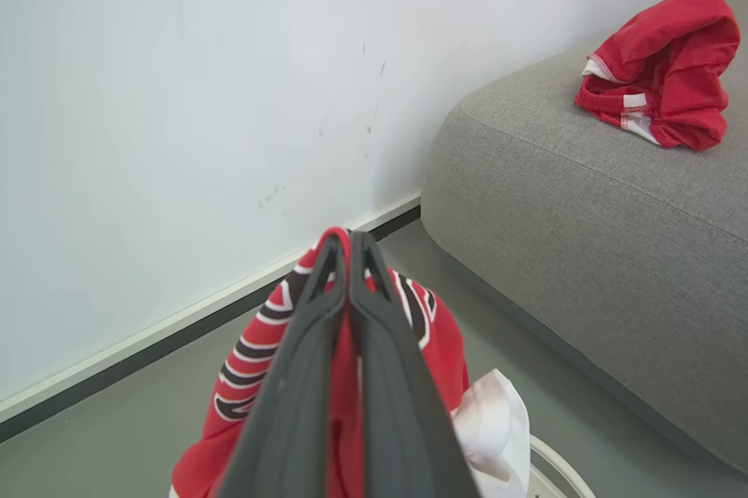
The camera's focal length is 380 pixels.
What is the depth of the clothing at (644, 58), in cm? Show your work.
Real size: about 12.8 cm
Edge pixels: (594, 51), (723, 71)
Size in the image = sqrt((723 - 594)^2 + (71 - 51)^2) = 131 px
Depth = focal length * real size / size in the image = 380 * 12.8 / 131 = 37.1 cm
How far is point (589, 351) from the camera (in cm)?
44.9
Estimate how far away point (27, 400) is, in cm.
49.1
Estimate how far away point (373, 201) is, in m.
0.714
